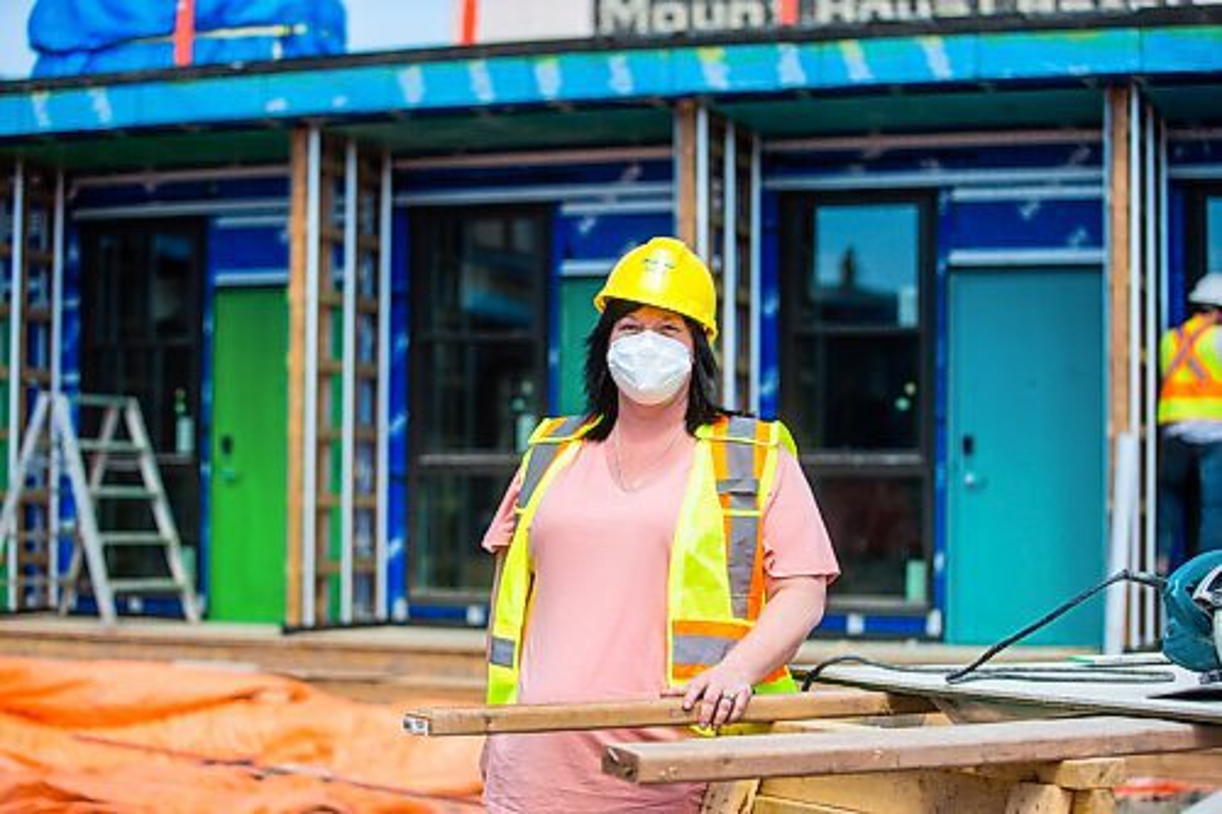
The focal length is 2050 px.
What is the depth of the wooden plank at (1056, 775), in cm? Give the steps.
Opposite edges: (967, 771), (1125, 759)
Real span ≈ 23.7 cm
Apparent span = √((1125 - 967)² + (771 - 759)²) = 158 px
Depth = focal length · real span / apparent span = 2050 · 23.7 / 158 = 307.5 cm
